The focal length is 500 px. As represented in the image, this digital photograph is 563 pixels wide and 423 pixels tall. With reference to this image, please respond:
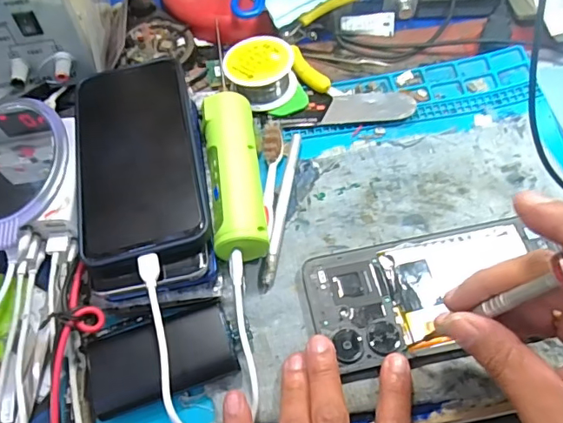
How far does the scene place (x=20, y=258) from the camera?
0.326 metres

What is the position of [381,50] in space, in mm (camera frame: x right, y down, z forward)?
(87, -140, 436)

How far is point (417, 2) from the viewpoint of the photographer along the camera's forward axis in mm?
450

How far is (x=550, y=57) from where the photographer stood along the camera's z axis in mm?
426

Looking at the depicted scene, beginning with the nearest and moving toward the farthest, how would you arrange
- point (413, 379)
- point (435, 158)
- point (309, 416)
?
point (309, 416), point (413, 379), point (435, 158)

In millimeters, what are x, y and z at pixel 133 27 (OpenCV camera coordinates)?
(-135, -168, 459)

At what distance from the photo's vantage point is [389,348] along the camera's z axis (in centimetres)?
30.1

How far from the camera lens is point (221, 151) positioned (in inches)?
13.25

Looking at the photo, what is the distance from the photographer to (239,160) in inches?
13.18

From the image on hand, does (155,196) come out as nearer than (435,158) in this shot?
Yes

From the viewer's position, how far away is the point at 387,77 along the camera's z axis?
1.372 feet

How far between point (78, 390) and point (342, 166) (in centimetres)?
23.3

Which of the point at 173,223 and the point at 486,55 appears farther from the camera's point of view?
the point at 486,55

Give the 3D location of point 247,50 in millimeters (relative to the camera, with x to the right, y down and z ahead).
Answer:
(-27, -128, 398)

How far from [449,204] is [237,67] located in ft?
0.621

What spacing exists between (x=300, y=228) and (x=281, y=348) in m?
0.086

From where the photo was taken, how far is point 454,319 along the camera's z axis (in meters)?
0.240

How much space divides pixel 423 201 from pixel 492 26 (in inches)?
7.34

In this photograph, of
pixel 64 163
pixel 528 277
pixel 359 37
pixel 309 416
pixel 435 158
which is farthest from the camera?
pixel 359 37

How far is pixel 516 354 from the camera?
22.5 cm

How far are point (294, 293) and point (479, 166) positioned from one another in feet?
0.555

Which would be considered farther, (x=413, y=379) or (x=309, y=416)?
(x=413, y=379)

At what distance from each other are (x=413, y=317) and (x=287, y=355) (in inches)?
3.22
